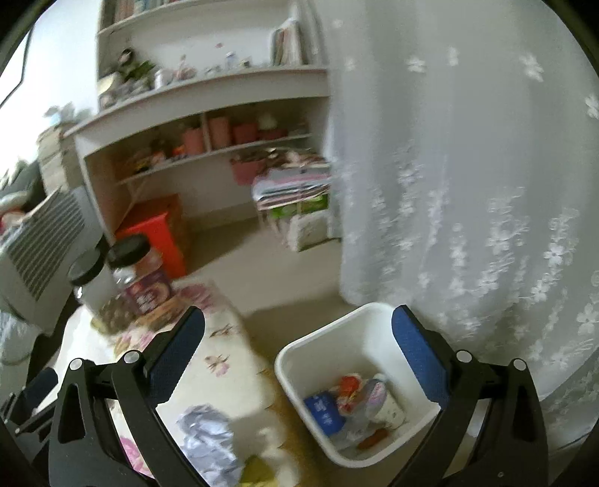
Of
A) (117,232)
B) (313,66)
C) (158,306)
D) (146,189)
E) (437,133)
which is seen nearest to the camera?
(437,133)

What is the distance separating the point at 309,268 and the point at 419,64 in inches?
30.01

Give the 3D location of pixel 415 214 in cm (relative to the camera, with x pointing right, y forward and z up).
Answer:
(25.4, 46.2, 6.7)

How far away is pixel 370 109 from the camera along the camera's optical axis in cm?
38.4

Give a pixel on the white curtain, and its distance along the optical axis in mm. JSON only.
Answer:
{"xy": [468, 169], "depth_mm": 257}

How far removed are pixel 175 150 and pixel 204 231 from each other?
1.647 ft

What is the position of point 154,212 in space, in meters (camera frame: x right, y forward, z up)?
(-0.617, 0.831, 0.136)

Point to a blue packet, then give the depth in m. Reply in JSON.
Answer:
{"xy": [324, 412], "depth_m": 0.389}

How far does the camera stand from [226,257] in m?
1.012

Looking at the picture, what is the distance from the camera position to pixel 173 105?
55.9 centimetres

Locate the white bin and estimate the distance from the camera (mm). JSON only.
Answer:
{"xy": [300, 360], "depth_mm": 344}

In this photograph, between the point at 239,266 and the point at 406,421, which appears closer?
the point at 406,421

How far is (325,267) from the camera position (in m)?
0.882

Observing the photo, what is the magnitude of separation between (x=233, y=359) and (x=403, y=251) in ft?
1.462

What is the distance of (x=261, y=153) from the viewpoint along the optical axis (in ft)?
3.562

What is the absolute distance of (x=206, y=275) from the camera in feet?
3.028

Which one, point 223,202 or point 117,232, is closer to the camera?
point 117,232

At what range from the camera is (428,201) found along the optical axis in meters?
0.425

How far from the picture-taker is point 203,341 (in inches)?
13.45

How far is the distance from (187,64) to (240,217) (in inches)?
35.64
